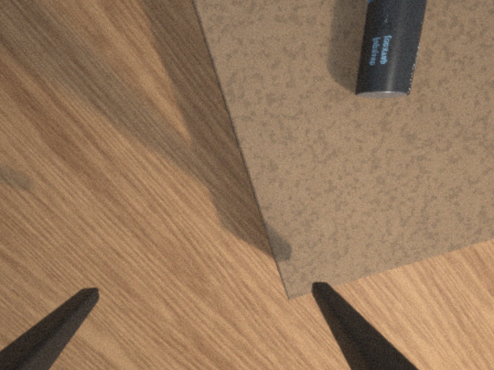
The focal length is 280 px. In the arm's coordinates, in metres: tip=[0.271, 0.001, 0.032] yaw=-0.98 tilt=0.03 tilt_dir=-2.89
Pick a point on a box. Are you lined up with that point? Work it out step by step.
Box: at (357, 152)
Where the gripper would land: (213, 236)
Error right in the picture: about 0.073 m
Error up in the picture: about 0.063 m
Picture right, in the arm's axes = (cos(yaw), sin(yaw)) = (cos(-0.98), sin(-0.98)) = (0.557, -0.830)
Picture up, in the arm's axes = (-sin(yaw), cos(yaw)) = (0.830, 0.557)
Move = error right * picture right + error up * picture up = 0.073 * (0.557, -0.830) + 0.063 * (0.830, 0.557) = (0.093, -0.025) m
New position = tip + move = (0.271, 0.001) + (0.093, -0.025) = (0.364, -0.024) m
Distance to move = sqrt(0.093^2 + (-0.025)^2) = 0.096 m
Lined up (within 0.02 m)? 0.096 >= 0.02, so no
